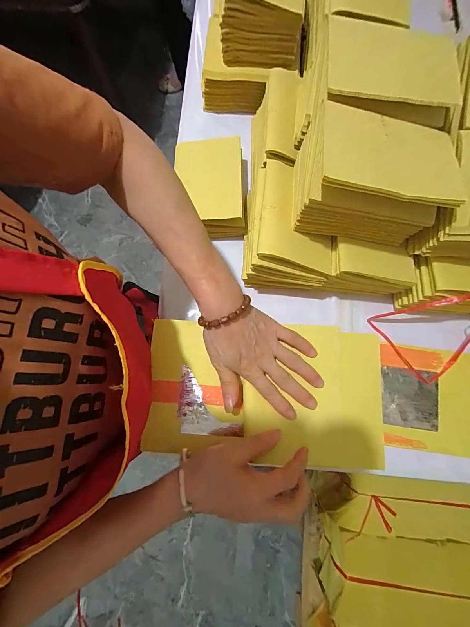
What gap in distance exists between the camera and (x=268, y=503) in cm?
25.3

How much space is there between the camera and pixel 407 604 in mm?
926

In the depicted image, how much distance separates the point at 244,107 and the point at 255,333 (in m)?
0.47

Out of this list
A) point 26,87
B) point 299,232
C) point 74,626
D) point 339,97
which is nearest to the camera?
point 26,87

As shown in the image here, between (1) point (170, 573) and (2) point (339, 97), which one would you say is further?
(1) point (170, 573)

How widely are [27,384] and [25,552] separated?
0.10 m

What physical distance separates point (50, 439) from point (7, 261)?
11.4cm

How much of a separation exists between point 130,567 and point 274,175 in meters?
1.55

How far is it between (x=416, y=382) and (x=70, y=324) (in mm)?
478

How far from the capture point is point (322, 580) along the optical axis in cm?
91.0

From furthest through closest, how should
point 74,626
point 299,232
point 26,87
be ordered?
point 74,626 → point 299,232 → point 26,87

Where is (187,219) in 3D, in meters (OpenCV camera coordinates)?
(-0.048, -0.095, 0.276)

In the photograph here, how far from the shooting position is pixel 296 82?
1.503 feet

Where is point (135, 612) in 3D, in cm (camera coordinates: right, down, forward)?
(-43.0, 129.7, 118.7)

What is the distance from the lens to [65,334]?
7.25 inches

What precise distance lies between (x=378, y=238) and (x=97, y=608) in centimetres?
178.3

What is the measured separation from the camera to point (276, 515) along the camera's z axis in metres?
0.25

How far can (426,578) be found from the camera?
30.82 inches

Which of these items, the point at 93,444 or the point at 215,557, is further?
the point at 215,557

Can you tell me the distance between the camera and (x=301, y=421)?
31.2cm

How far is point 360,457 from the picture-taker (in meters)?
0.30

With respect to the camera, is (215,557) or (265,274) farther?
(215,557)

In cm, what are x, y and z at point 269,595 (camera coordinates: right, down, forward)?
(14.5, 119.6, 116.0)
